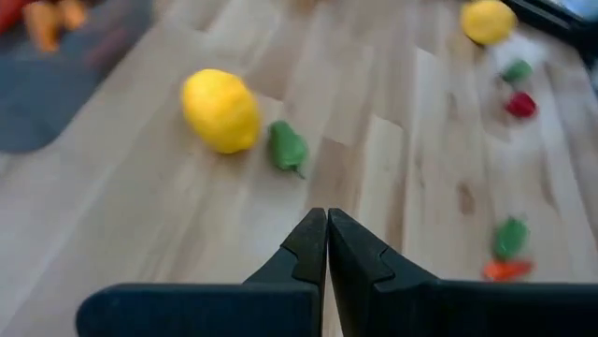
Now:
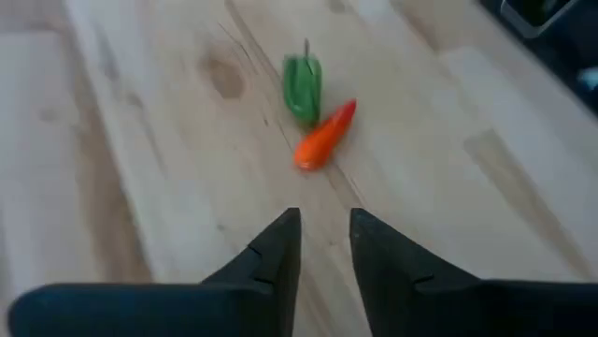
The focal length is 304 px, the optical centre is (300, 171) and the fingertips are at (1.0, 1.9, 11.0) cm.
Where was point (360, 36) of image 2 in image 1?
[557, 228]
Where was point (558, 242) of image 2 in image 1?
out of view
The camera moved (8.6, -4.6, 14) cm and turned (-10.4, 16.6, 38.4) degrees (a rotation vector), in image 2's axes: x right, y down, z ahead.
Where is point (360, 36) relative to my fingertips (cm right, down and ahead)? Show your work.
Match in image 1: (557, 228)
Lens distortion: too large to triangulate
Estimated depth: about 21.6 cm
Right of the camera = (x - centre x) * depth / focal length = (360 - 300) * 21.6 / 304 = 4.3 cm
Down from the camera = (y - centre y) * depth / focal length = (36 - 171) * 21.6 / 304 = -9.6 cm
Offset = (right, down, depth) - fingertips = (4.3, -9.6, 21.6) - (1.0, 1.9, 11.0) = (3.3, -11.5, 10.6) cm
Between the fingers? no
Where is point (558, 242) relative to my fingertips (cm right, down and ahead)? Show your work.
Match in image 1: out of view, so can't triangulate
Estimated depth: about 16.9 cm
Right of the camera: about 14.5 cm
Down from the camera: about 4.0 cm
Offset = (right, down, depth) - fingertips = (14.5, 4.0, 16.9) - (1.0, 1.9, 11.0) = (13.5, 2.1, 5.9) cm
Between the fingers? no
